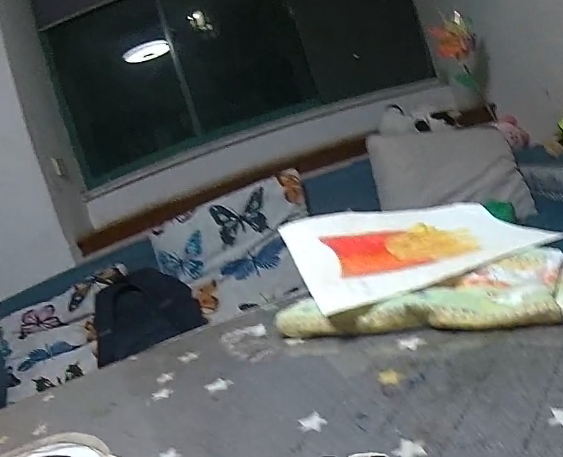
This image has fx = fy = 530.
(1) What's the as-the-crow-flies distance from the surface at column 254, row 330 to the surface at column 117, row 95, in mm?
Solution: About 2527 mm.
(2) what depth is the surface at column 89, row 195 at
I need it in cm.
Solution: Around 270.7 cm.
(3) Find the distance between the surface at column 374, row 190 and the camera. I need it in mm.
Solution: I'd say 2146 mm.
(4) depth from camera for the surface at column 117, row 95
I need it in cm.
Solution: It's about 282.4 cm away.
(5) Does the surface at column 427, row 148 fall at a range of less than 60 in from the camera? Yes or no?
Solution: No
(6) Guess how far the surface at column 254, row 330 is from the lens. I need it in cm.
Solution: 63.6 cm or so.
